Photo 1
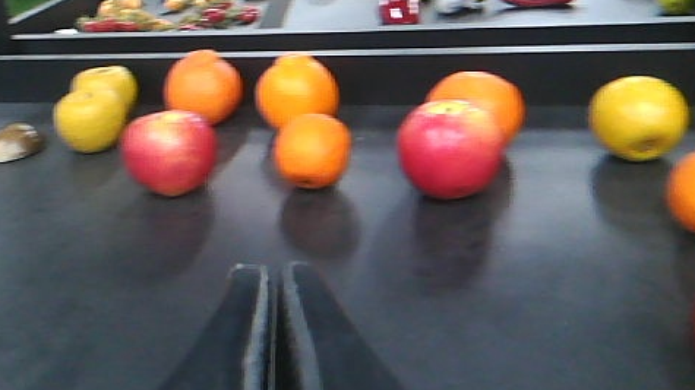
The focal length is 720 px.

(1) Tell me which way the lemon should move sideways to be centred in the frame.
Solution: left
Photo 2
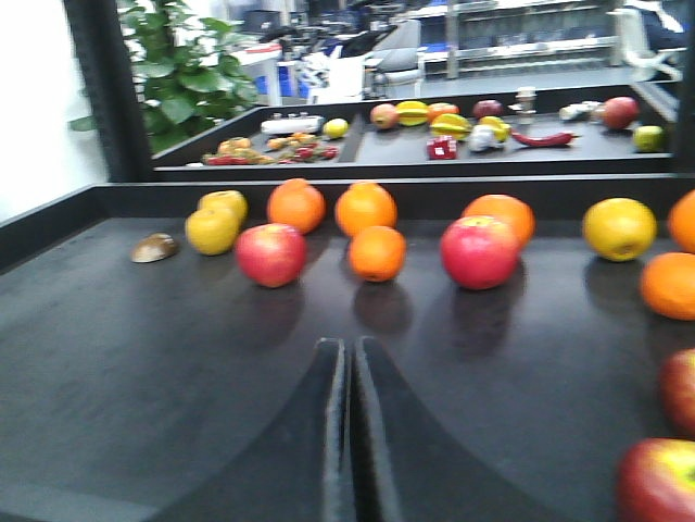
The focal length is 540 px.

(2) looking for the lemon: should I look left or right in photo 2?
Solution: right
